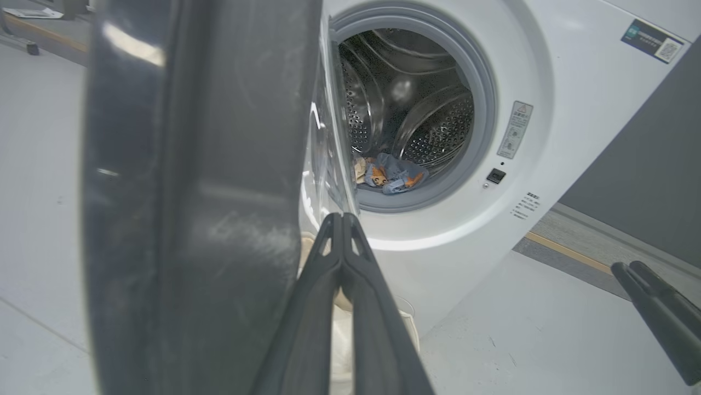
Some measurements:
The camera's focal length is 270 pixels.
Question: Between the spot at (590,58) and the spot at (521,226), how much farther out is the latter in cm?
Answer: 13.5 cm

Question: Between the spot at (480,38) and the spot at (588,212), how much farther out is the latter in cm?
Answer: 104.1 cm

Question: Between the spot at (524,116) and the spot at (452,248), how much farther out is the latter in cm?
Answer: 12.5 cm

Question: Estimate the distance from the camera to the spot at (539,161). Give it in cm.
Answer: 39.2 cm

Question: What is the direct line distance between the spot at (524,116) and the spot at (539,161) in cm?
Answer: 6.9 cm

